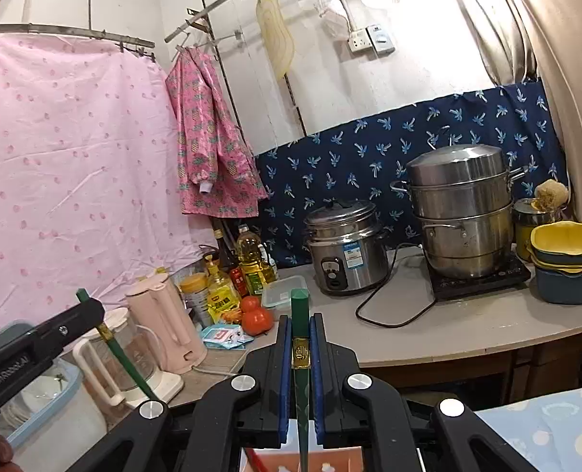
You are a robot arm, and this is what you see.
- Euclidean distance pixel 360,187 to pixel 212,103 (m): 0.665
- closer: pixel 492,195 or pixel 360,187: pixel 492,195
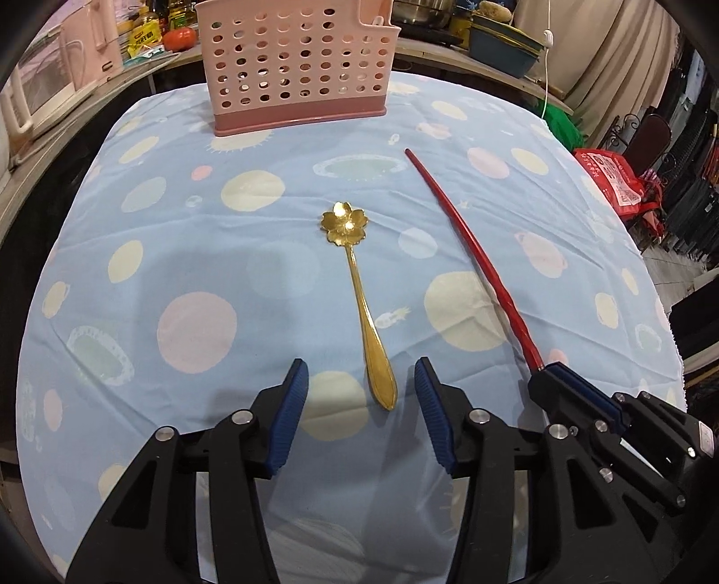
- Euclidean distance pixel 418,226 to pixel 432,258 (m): 0.026
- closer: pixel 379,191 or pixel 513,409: pixel 513,409
